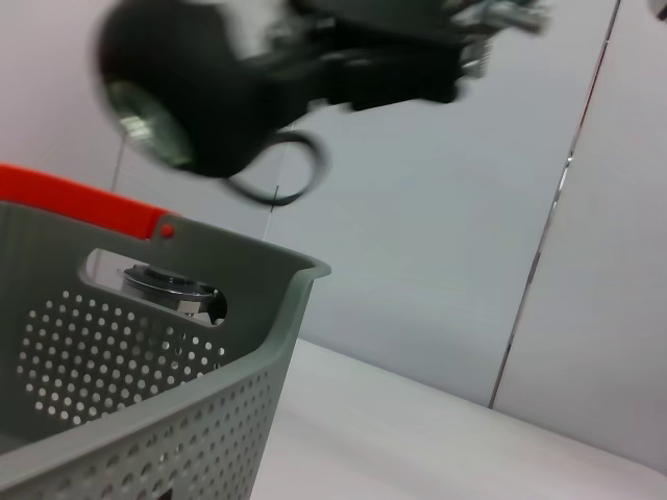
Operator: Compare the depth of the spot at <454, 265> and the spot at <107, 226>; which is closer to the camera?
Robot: spot at <107, 226>
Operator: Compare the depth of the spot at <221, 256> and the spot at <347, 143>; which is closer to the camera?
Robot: spot at <221, 256>
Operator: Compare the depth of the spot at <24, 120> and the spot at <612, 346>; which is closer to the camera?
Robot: spot at <24, 120>
